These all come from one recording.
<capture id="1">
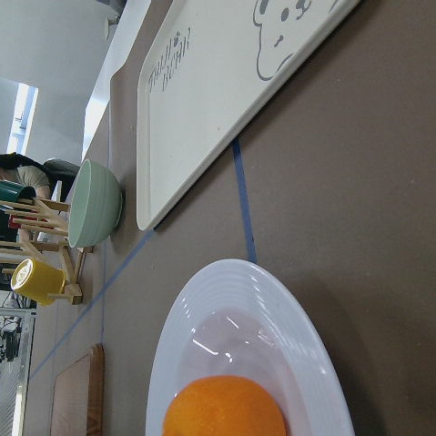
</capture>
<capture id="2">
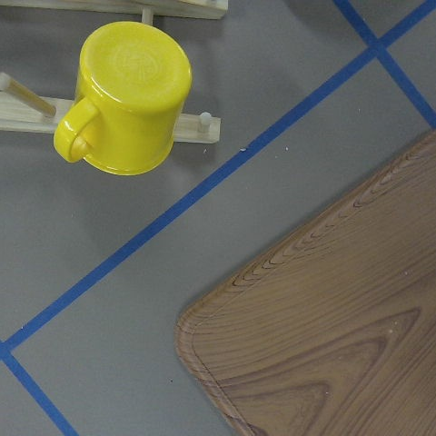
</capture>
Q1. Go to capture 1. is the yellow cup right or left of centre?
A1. left

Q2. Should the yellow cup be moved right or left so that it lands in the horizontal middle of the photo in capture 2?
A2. right

